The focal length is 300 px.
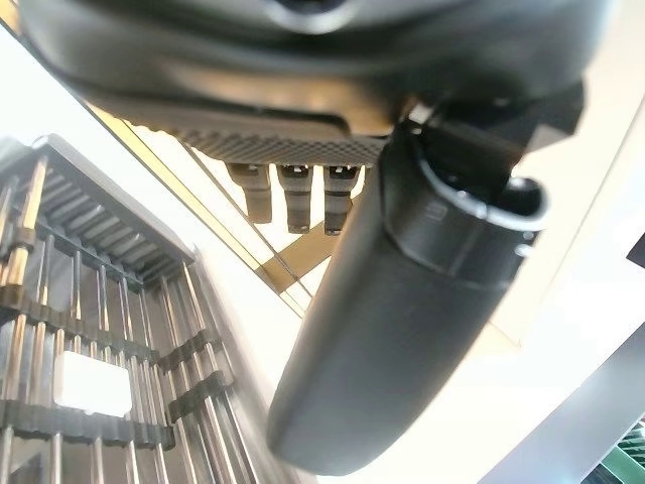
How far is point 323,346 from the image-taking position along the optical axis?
6.9 centimetres

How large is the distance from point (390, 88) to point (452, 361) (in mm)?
54

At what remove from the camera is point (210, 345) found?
367mm

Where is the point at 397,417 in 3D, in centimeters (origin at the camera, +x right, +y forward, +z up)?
(1.4, 7.2, -3.8)

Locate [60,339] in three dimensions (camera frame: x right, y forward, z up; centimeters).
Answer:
(-22.8, 25.4, -7.0)

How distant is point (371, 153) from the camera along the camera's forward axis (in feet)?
0.24

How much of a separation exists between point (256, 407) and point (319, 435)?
0.27m

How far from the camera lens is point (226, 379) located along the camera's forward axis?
33.7 cm

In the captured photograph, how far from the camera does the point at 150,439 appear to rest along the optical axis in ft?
0.88

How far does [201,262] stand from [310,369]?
0.44 m

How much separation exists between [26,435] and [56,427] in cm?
2.2

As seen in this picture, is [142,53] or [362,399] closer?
[142,53]

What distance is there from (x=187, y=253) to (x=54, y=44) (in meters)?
0.45

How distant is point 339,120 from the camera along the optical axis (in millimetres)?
61

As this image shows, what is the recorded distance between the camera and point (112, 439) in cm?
23.6

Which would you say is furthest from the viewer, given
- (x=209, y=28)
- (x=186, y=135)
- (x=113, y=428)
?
(x=113, y=428)

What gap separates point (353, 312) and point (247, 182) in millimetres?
77

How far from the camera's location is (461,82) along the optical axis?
5.0 centimetres

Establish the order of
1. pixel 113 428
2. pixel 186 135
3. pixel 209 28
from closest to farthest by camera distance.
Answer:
pixel 209 28
pixel 186 135
pixel 113 428

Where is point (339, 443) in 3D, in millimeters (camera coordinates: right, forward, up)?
(1, 81, -49)

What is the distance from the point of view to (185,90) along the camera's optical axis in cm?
5.4

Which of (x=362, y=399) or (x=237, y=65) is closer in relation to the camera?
(x=237, y=65)

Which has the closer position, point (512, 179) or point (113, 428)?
point (512, 179)
